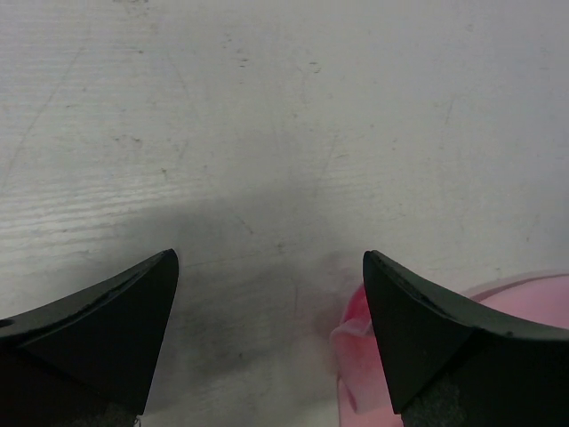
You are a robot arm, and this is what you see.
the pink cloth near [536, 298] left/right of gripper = Right
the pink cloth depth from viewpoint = 22.1 centimetres
